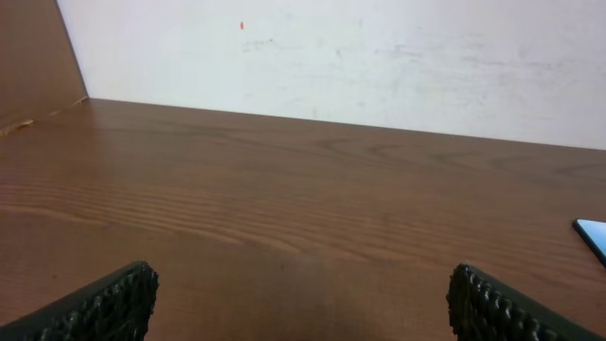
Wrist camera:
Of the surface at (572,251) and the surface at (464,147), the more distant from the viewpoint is the surface at (464,147).
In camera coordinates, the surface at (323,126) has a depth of 59.1 centimeters.
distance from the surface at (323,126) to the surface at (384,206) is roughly 24.6 centimeters
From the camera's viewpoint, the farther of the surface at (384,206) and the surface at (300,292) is the surface at (384,206).
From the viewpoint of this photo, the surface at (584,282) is 30.7 centimeters away.
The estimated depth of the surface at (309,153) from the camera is 49.7 centimeters.
